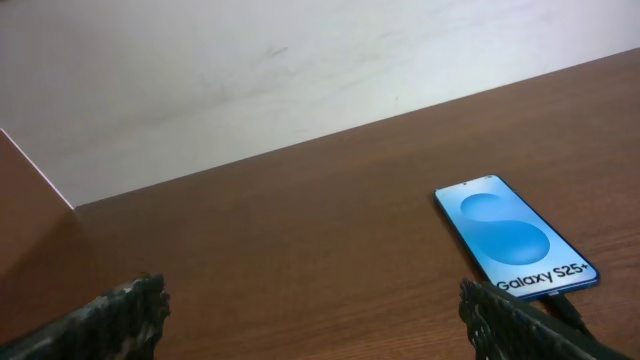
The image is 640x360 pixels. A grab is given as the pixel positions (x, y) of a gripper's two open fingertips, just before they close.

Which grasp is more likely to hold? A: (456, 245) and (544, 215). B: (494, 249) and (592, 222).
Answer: A

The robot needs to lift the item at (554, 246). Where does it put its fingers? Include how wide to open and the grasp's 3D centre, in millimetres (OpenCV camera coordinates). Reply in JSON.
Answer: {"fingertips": [[454, 240], [547, 217]], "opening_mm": 90, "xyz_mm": [174, 47, 313]}

